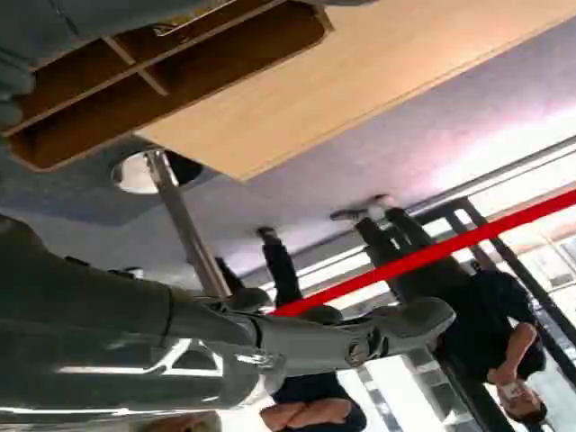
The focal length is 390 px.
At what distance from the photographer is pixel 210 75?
0.873 feet

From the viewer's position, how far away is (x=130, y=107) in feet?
0.88

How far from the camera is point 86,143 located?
10.43 inches

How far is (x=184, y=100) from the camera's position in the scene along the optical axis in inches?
10.37

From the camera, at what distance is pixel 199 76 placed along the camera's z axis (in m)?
0.27

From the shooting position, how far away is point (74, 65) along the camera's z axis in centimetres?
25.0

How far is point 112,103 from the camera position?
0.27m

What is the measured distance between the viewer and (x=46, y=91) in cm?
24.6
